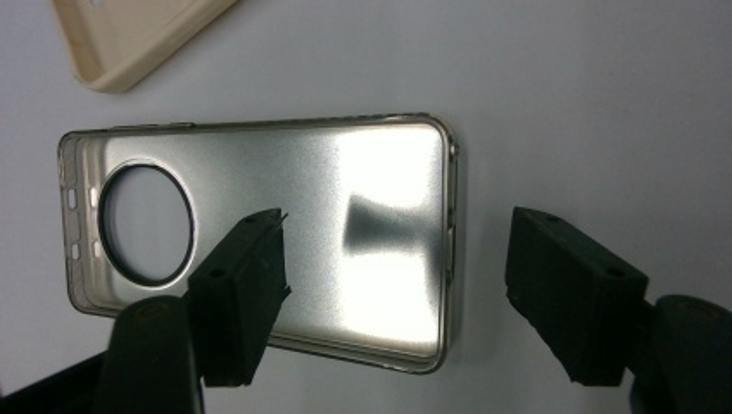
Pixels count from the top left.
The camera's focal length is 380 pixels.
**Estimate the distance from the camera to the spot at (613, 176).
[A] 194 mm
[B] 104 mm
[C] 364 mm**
B

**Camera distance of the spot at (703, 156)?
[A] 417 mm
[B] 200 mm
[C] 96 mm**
C

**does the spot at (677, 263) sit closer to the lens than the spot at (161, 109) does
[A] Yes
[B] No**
A

